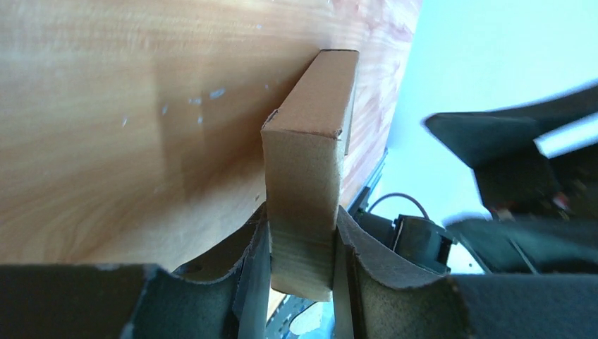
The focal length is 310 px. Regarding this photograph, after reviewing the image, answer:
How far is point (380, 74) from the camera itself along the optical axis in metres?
0.411

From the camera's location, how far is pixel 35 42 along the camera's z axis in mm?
64

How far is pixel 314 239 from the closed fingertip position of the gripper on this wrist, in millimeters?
33

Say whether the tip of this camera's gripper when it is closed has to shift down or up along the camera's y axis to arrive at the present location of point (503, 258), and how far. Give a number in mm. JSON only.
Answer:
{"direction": "down", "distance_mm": 33}

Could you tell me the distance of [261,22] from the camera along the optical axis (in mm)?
135

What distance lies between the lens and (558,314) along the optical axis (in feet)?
0.101

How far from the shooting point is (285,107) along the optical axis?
0.113 metres

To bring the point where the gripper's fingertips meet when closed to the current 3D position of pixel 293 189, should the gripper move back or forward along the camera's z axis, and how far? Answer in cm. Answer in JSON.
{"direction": "back", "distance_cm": 4.3}

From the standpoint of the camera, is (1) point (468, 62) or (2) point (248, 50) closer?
(2) point (248, 50)

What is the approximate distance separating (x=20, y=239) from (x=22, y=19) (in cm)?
5.0

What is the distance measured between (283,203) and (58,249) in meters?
0.067

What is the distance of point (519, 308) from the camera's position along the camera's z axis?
3.1 cm

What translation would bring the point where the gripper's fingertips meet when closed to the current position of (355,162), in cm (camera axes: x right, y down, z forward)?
(7.1, -3.2, 27.1)

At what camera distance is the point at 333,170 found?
101 mm

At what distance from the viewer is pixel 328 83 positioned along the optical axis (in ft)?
0.463

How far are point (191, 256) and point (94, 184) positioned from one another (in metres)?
0.063

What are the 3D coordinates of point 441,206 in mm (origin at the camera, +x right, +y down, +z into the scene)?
(333, 83, 741)

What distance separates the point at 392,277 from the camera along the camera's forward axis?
67 millimetres

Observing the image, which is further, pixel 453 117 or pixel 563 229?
pixel 453 117

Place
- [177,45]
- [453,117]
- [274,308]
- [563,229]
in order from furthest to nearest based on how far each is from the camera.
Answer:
[274,308] → [453,117] → [563,229] → [177,45]

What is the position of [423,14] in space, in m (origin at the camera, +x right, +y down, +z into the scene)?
(0.239, -0.317, 0.608)

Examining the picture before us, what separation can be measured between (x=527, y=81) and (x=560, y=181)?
482 millimetres

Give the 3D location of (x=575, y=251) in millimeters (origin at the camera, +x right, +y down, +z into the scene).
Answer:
(142, 42, 158)

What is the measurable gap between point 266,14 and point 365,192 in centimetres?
45.4

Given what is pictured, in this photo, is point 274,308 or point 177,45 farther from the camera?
point 274,308

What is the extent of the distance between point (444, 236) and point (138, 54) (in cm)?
45.3

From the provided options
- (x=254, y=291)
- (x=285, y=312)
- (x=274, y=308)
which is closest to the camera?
(x=254, y=291)
